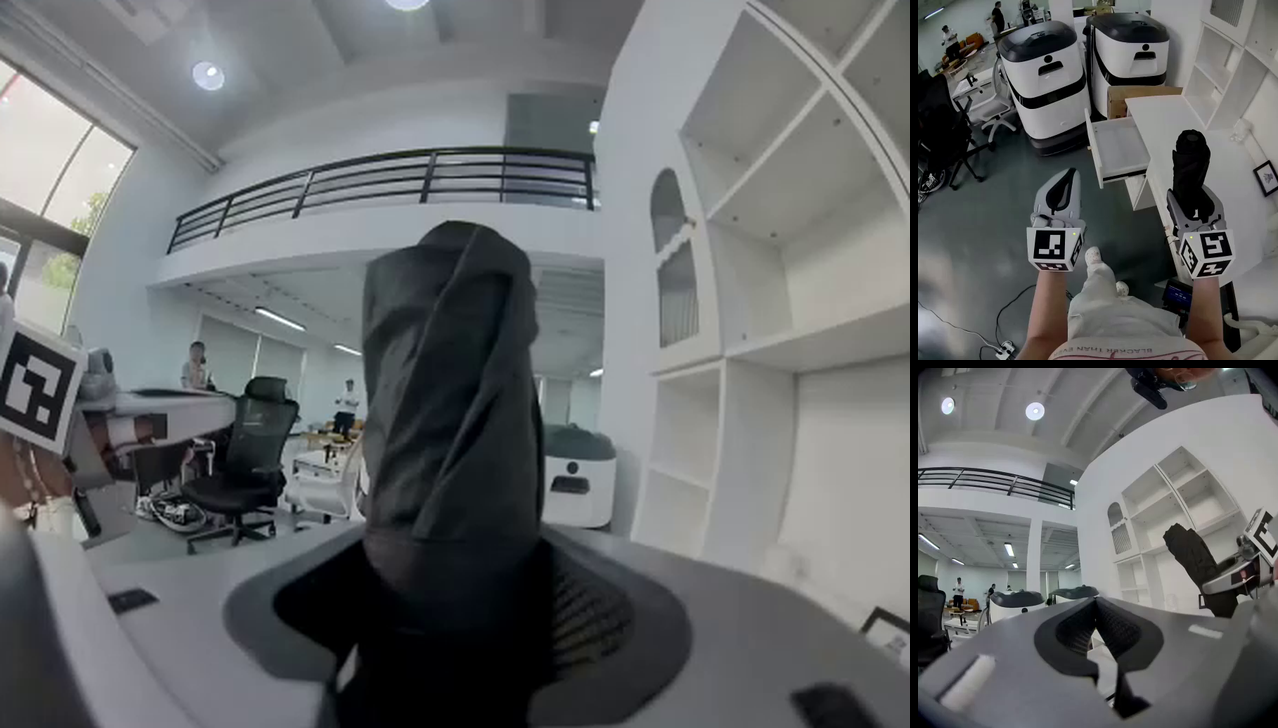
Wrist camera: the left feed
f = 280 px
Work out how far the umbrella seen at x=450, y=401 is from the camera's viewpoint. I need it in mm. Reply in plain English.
Looking through the camera, the umbrella seen at x=450, y=401 is about 84 mm away.
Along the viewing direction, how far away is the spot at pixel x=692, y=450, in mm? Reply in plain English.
The depth of the spot at pixel x=692, y=450 is 625 mm.
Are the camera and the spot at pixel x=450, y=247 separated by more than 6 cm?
Yes
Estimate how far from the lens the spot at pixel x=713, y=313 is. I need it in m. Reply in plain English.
Relative to the camera, the spot at pixel x=713, y=313 sits at a depth of 0.441 m.
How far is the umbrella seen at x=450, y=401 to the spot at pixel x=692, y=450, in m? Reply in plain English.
The umbrella seen at x=450, y=401 and the spot at pixel x=692, y=450 are 0.901 m apart.
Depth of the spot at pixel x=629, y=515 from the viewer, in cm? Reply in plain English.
Along the camera's viewing axis, the spot at pixel x=629, y=515 is 105.0 cm out.
